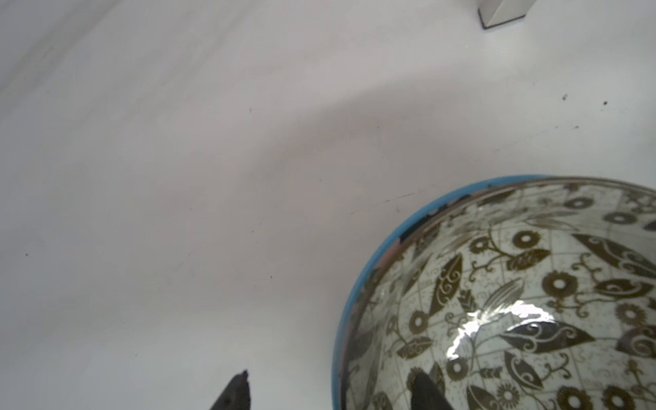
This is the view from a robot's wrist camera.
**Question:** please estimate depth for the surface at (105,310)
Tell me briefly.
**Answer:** The range from the camera to the surface at (105,310) is 17.6 centimeters.

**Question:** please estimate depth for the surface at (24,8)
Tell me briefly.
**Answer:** The range from the camera to the surface at (24,8) is 18.5 centimeters.

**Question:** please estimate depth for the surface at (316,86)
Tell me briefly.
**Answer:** The range from the camera to the surface at (316,86) is 16.7 centimeters.

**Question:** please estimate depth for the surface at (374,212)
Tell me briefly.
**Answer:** The range from the camera to the surface at (374,212) is 16.4 centimeters.

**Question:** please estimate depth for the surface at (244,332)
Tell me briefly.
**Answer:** The range from the camera to the surface at (244,332) is 17.0 centimeters.

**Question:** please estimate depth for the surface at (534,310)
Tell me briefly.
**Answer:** The range from the camera to the surface at (534,310) is 12.2 centimeters.

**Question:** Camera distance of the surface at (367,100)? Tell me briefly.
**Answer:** From the lens, the surface at (367,100) is about 16.5 centimeters away.

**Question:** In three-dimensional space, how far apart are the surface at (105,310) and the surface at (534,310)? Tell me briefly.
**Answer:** The surface at (105,310) and the surface at (534,310) sit about 19.5 centimeters from each other.

